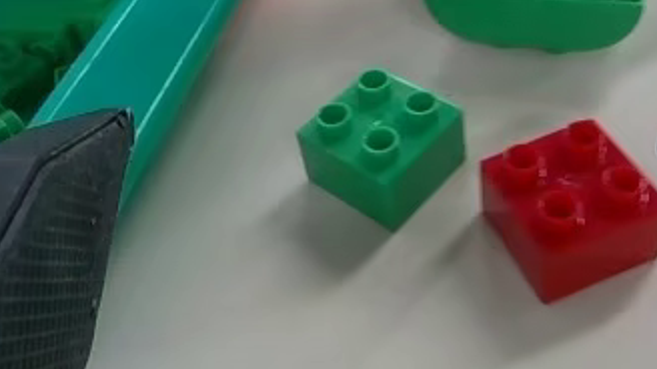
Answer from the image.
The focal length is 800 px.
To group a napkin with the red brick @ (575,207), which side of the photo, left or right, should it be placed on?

right

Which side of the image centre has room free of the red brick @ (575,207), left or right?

left

